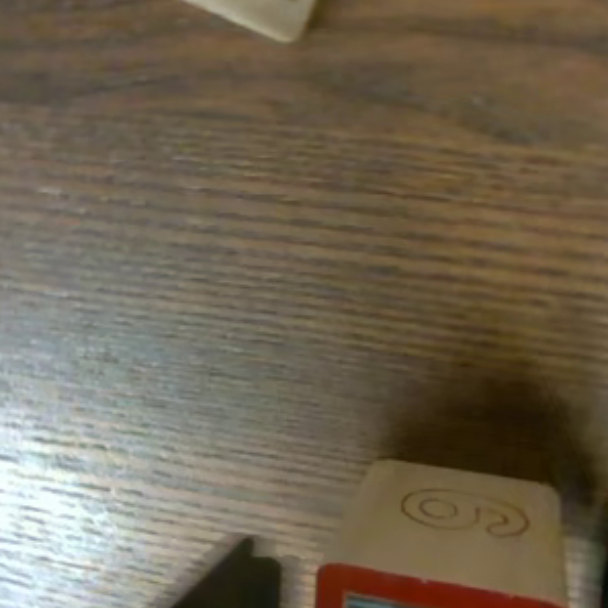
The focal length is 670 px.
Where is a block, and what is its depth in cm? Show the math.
Pixel: (441, 576)
Opposite edges: (318, 580), (563, 580)
Apparent size = 563 − 318 = 245 px
Actual size ≈ 2.9 cm
Distance from the camera = focal length × actual size ÷ apparent size = 670 × 2.9 ÷ 245 = 7.9 cm
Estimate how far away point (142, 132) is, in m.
0.101
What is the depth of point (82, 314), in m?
0.110
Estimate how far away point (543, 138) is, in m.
0.092
